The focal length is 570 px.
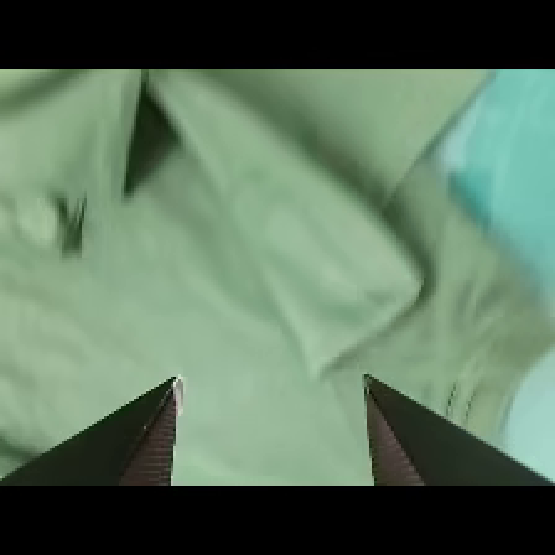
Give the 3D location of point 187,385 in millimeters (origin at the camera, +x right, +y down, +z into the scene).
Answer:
(-32, 46, 339)

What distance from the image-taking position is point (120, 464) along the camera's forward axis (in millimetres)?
114

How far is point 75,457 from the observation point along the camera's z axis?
11.3cm

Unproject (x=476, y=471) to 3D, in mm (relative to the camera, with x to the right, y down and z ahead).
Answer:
(45, 31, 109)

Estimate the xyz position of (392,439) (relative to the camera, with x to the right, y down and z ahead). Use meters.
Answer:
(0.038, 0.033, 0.143)

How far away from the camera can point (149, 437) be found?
0.133m

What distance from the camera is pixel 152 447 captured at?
136 millimetres

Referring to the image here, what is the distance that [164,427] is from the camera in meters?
0.145

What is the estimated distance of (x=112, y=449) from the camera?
117mm

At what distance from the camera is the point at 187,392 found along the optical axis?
1.115 ft

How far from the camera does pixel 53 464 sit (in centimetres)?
11.0

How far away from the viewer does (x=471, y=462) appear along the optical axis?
4.47 inches
